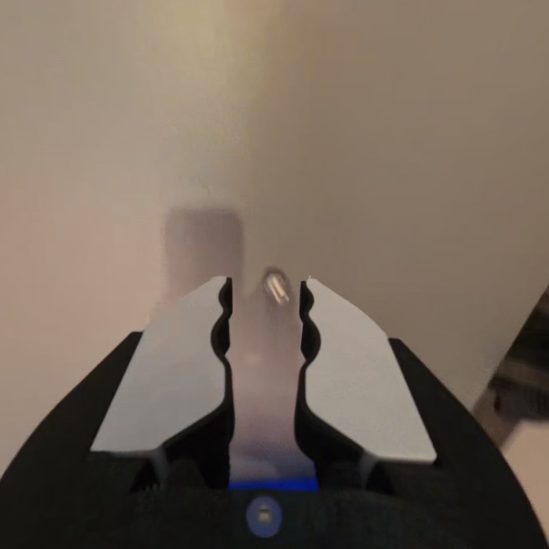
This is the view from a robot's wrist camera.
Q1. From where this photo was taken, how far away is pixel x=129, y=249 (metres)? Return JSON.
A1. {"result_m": 0.192}

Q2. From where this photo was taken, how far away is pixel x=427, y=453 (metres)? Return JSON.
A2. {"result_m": 0.060}

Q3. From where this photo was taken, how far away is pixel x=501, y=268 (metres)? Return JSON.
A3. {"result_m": 0.255}

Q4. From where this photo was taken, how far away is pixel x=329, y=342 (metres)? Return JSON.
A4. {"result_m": 0.090}

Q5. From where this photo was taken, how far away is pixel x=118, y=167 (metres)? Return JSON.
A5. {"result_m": 0.174}

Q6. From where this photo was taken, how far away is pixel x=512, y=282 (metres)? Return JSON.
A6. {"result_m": 0.262}

